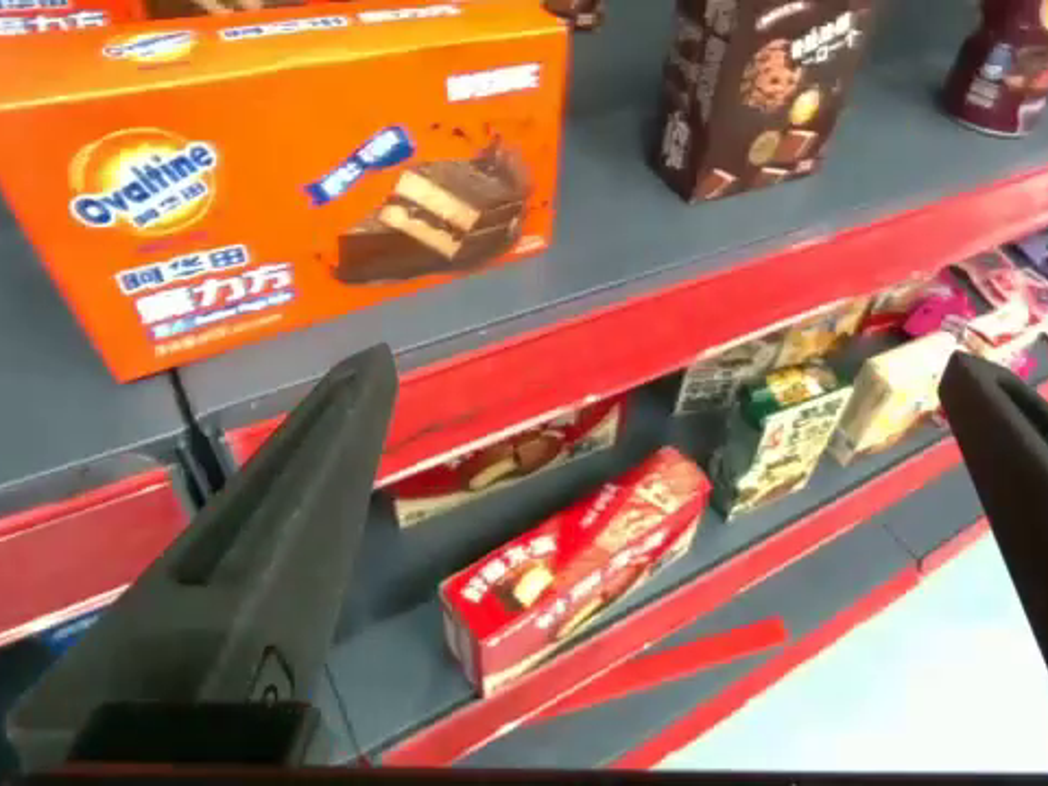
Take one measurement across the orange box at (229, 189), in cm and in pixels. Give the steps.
Real size: about 17.0 cm
Edge pixels: (9, 204), (558, 168)
Size in the image = sqrt((558 - 9)^2 + (204 - 168)^2) = 550 px
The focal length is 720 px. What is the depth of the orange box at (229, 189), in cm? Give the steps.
Distance from the camera = focal length * real size / size in the image = 720 * 17.0 / 550 = 22.3 cm
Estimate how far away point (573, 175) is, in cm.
35.1
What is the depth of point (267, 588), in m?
0.07
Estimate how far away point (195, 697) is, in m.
0.06
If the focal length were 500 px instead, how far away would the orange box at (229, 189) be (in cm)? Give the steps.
Distance from the camera = focal length * real size / size in the image = 500 * 17.0 / 550 = 15.5 cm
